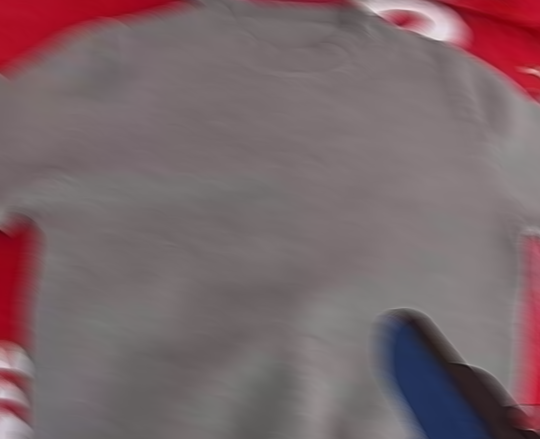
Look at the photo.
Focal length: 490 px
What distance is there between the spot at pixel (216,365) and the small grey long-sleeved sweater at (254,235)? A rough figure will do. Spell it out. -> four inches
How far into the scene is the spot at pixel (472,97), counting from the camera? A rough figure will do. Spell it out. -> seventeen inches
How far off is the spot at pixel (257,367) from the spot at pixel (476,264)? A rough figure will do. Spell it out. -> eight inches
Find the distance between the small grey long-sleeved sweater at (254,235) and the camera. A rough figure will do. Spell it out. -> fifteen inches
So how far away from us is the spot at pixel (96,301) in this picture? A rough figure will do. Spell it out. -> thirteen inches
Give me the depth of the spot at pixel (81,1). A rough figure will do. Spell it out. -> sixteen inches
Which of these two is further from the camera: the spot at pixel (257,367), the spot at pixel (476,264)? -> the spot at pixel (476,264)
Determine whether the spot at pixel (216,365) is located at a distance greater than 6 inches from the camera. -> yes
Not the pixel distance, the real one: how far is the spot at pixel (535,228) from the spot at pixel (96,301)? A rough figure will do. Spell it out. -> fifteen inches
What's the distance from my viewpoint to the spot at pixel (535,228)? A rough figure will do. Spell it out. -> sixteen inches
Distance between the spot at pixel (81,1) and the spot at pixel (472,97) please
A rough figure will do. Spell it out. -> fifteen inches
